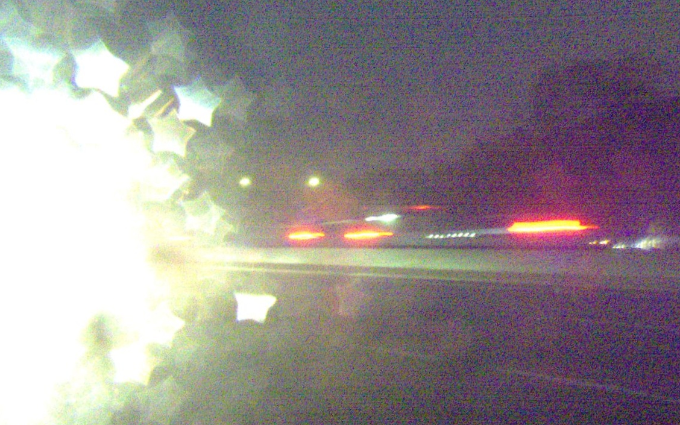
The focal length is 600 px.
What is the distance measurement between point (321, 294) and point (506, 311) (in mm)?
5612

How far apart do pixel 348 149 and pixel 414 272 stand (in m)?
17.0

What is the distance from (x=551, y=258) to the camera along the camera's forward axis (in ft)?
50.3

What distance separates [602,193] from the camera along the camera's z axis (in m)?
46.8

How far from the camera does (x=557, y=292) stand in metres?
14.8

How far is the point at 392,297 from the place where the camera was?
13.7 m

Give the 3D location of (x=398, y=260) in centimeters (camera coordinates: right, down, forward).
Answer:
(190, 151, 1935)

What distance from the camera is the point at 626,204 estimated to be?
44346 mm

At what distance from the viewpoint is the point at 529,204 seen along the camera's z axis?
58000 mm

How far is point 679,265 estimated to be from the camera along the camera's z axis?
42.7ft

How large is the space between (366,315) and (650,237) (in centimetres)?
894

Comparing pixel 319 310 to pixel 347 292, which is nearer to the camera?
pixel 319 310

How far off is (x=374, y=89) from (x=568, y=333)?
747cm

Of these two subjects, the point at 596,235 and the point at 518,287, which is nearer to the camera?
the point at 518,287

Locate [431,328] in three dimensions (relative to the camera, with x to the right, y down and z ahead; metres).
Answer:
(1.43, 1.74, 9.19)

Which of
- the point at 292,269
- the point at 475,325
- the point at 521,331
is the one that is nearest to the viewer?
the point at 521,331

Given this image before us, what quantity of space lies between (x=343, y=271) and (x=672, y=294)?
10975 millimetres

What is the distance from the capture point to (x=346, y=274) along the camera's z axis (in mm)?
20894

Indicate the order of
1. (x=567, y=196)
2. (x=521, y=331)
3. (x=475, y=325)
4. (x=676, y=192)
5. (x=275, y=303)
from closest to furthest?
(x=521, y=331), (x=475, y=325), (x=275, y=303), (x=676, y=192), (x=567, y=196)

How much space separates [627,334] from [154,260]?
92.9 ft

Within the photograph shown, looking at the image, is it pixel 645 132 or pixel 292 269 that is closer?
pixel 292 269

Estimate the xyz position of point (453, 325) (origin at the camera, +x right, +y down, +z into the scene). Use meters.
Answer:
(1.74, 1.70, 9.12)

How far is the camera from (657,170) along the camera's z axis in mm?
43654
